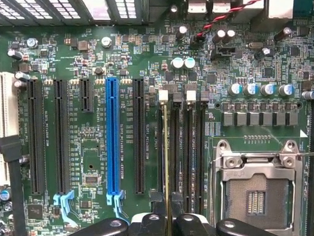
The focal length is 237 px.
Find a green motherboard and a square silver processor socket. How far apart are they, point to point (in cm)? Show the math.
Green motherboard: at (98, 158), depth ~ 19.4 cm
Square silver processor socket: at (256, 194), depth ~ 19.4 cm
Gap in the image plane ~ 13.4 cm
Depth gap = 19.4 - 19.4 = 0.0 cm
Distance = sqrt(gap in the image plane**2 + depth gap**2) = sqrt(13.4**2 + 0.0**2) = 13.4 cm
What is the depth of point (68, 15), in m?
0.170
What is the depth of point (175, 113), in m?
0.189
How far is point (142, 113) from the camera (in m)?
0.187
